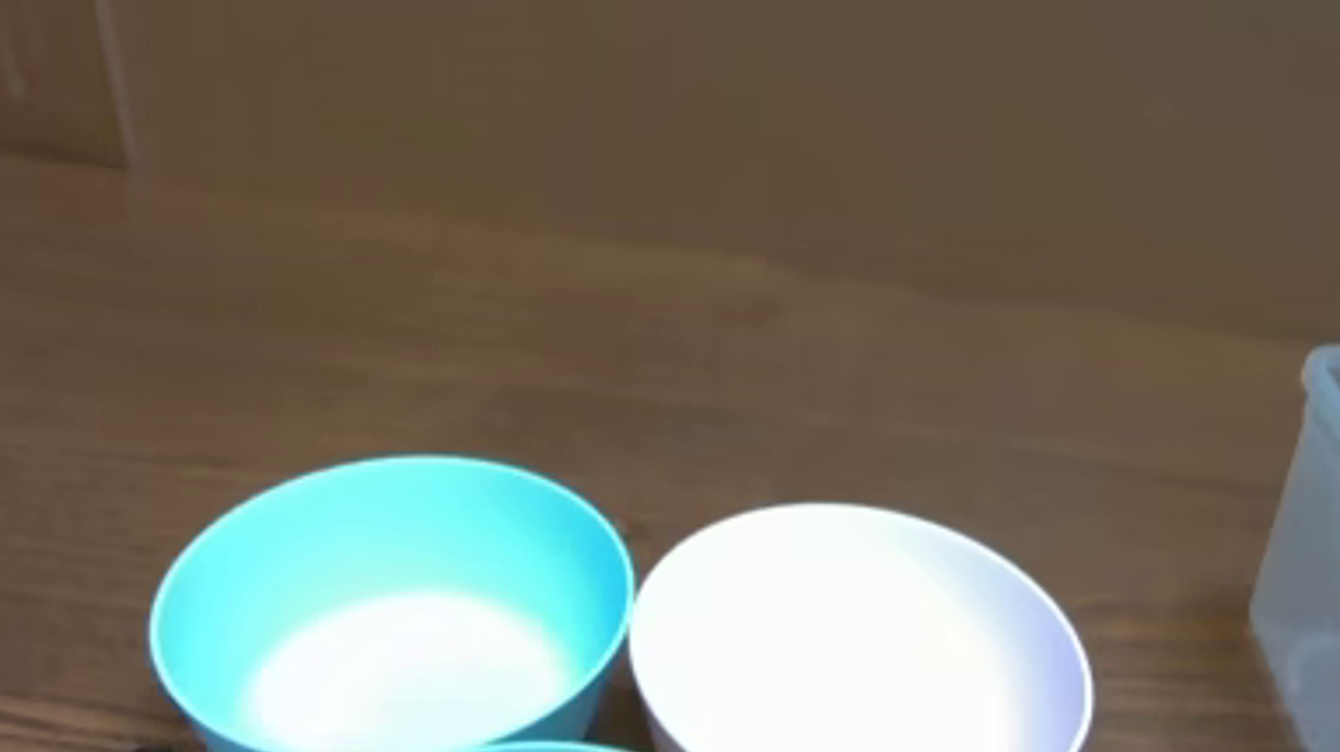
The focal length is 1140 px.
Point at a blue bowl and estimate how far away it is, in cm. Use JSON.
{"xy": [390, 610], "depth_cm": 34.8}
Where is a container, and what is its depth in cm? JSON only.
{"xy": [862, 680], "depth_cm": 34.2}
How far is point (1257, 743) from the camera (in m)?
0.342
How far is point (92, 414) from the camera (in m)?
0.431
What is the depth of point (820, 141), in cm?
58.4
